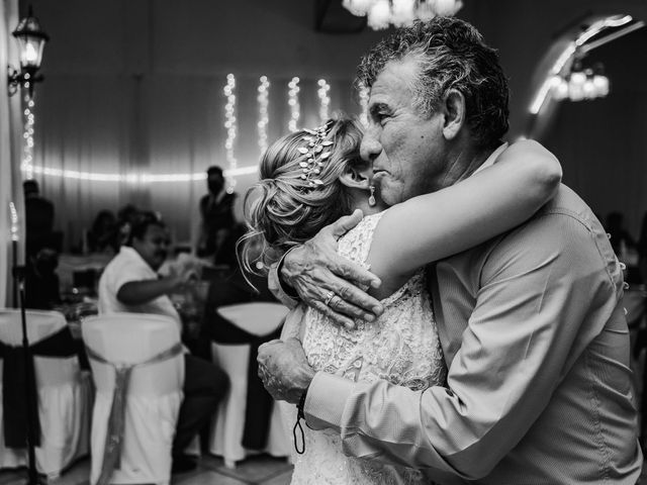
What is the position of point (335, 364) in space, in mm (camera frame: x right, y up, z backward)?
(21, -218, -1182)

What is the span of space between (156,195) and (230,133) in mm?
1572

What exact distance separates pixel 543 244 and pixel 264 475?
2.95 m

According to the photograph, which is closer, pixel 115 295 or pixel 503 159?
pixel 503 159

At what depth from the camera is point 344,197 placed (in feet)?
4.64

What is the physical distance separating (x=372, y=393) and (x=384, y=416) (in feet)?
0.14

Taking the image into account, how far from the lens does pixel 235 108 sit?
10734mm

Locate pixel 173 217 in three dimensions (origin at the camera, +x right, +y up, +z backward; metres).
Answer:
(-2.47, 0.41, -10.87)

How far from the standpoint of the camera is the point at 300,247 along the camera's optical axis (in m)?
1.33

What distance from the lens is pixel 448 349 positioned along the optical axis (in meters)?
1.20

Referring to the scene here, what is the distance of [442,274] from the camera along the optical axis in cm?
116

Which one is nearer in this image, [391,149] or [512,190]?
[512,190]

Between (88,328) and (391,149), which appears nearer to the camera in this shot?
(391,149)

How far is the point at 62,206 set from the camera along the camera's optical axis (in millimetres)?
10328

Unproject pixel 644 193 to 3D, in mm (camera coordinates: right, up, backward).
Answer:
(5582, 853, -11508)

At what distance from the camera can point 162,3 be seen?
33.8 ft

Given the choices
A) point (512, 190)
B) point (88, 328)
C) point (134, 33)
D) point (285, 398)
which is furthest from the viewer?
point (134, 33)

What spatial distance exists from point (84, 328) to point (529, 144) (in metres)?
2.77

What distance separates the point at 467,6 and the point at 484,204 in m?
10.4

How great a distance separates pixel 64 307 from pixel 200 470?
1.47 m

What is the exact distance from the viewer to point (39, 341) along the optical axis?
3.47 m

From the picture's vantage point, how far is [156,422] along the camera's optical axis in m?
3.43

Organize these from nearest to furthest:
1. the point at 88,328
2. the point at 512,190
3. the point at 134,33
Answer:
the point at 512,190 → the point at 88,328 → the point at 134,33
